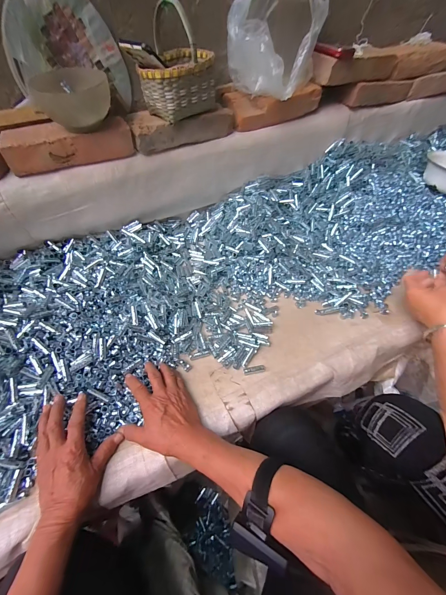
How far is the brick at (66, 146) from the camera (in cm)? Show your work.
Endpoints: (2, 156), (130, 131)
Actual span ≈ 26.8 cm
Span in the image = √((130 − 2)² + (156 − 131)²) = 130 px
Focal length ≈ 260 px
Distance from the camera = focal length × actual span / span in the image = 260 × 26.8 / 130 = 53.6 cm
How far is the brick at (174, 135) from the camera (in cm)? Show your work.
Endpoints: (133, 137), (232, 113)
Actual span ≈ 23.9 cm
Span in the image = √((232 − 133)² + (137 − 113)²) = 102 px
Distance from the camera = focal length × actual span / span in the image = 260 × 23.9 / 102 = 60.9 cm
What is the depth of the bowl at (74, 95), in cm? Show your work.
Endpoints: (29, 97), (111, 97)
Actual span ≈ 15.7 cm
Span in the image = 111 − 29 = 82 px
Distance from the camera = focal length × actual span / span in the image = 260 × 15.7 / 82 = 49.8 cm
